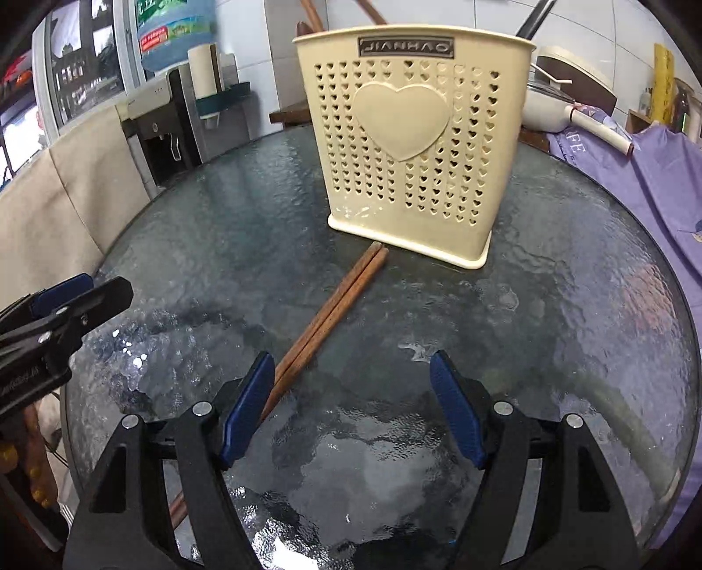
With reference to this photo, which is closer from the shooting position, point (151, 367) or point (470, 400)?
point (470, 400)

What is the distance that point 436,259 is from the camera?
19.6cm

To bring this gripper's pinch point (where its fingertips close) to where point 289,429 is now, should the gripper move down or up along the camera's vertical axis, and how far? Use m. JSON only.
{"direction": "down", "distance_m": 0.039}

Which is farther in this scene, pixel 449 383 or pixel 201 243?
pixel 201 243

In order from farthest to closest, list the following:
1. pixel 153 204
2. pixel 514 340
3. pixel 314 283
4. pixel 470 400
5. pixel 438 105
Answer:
pixel 153 204 > pixel 314 283 > pixel 514 340 > pixel 438 105 > pixel 470 400

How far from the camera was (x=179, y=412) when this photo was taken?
0.13 meters

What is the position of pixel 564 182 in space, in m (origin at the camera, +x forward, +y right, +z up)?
(0.294, 0.324, 0.153)

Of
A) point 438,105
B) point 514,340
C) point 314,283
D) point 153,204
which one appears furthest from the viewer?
point 153,204

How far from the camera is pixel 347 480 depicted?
0.10 m

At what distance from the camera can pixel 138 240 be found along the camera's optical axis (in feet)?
0.88

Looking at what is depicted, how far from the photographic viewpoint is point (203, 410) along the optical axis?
7.0 cm

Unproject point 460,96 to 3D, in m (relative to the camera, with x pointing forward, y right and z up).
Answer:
(0.106, 0.057, 0.097)

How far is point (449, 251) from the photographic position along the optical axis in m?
0.19

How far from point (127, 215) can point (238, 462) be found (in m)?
1.08

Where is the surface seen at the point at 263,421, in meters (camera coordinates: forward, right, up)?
(0.125, -0.047, -0.074)

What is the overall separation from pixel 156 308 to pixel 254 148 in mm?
363

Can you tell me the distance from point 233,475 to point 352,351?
9.9 centimetres

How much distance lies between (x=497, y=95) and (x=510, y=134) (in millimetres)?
22

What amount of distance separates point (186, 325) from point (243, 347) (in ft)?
0.18

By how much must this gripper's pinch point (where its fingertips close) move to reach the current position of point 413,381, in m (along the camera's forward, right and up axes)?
(0.006, 0.033, -0.016)

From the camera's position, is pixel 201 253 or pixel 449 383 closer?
pixel 449 383

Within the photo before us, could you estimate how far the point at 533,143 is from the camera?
1.534 ft

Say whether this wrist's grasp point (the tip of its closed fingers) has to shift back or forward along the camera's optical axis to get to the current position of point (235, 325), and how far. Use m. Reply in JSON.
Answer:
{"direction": "forward", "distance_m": 0.040}

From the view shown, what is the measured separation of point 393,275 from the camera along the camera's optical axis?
188mm

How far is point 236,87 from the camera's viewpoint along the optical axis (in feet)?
1.97

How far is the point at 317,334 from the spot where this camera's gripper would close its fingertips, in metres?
0.03

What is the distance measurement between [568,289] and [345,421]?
19.3 cm
